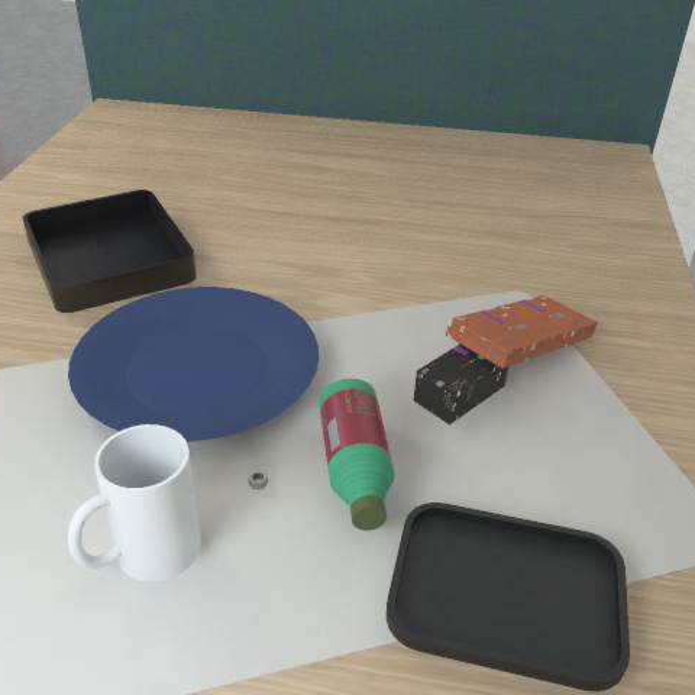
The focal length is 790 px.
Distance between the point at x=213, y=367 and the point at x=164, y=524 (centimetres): 27.8
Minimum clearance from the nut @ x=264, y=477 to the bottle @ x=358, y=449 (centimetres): 5.7
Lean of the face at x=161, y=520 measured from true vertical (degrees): 0
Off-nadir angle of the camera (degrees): 52
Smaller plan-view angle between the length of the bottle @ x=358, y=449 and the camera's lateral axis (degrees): 83
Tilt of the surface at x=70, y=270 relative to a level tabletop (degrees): 0
